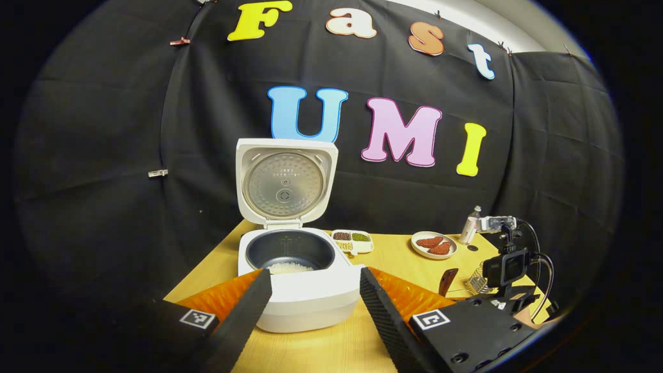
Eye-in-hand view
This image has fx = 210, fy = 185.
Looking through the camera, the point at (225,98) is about 72 centimetres away.
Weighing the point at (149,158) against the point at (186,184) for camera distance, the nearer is the point at (149,158).
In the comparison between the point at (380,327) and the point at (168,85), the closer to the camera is the point at (380,327).
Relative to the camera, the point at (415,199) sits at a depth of 89 centimetres.
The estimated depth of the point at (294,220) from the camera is 53 centimetres.
